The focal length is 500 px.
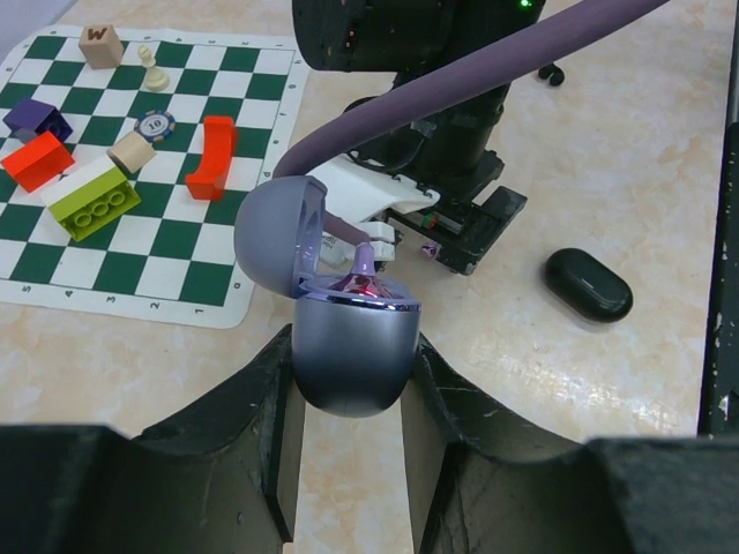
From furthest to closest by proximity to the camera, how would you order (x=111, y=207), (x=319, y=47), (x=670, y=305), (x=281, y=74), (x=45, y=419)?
(x=281, y=74) > (x=111, y=207) > (x=670, y=305) > (x=45, y=419) > (x=319, y=47)

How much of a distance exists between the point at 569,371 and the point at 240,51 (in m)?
0.445

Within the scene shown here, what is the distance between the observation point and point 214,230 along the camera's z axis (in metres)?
0.418

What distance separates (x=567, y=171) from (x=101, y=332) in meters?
0.410

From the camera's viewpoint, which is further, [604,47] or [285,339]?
[604,47]

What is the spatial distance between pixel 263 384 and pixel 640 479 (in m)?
0.074

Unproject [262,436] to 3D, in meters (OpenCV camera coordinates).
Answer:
(-0.015, 0.023, 0.070)

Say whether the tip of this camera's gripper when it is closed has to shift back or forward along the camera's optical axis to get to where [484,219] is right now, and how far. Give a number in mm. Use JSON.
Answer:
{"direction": "forward", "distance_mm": 155}

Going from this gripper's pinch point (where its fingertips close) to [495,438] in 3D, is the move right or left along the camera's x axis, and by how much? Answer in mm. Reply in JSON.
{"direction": "right", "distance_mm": 24}

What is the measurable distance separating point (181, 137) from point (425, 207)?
29.8 centimetres

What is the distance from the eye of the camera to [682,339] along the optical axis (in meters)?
0.370

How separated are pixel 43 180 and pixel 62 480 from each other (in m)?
0.505

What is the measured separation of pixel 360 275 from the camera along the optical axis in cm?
10.4

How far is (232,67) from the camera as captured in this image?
0.511m

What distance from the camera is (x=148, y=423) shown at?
13.60 inches

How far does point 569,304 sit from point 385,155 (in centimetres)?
19.0

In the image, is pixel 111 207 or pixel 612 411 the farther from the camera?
pixel 111 207

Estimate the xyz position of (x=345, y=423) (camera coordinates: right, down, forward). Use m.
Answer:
(-0.017, 0.101, 0.345)

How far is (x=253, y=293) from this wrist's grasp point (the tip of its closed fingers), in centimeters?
25.7

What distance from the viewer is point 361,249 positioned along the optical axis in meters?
0.110

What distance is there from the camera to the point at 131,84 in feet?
1.643

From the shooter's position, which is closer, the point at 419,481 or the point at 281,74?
the point at 419,481

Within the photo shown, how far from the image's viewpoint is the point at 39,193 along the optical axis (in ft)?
1.438

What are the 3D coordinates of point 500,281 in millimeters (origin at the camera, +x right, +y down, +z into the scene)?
(102, 3, 394)

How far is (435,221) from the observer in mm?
278

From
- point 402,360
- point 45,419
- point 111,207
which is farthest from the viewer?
point 111,207

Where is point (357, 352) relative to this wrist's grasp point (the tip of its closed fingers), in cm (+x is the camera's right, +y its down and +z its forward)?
(0.3, -0.5, -5.2)
